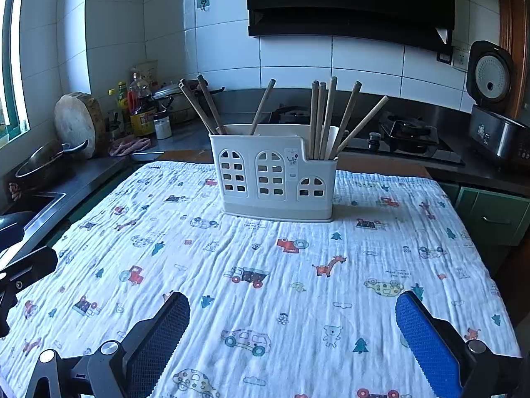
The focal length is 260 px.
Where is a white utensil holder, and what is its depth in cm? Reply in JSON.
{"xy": [267, 176], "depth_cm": 37.9}
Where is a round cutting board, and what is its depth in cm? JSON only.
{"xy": [82, 127], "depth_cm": 68.6}
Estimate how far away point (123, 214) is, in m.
0.45
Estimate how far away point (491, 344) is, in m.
0.21
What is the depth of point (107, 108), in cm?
82.3
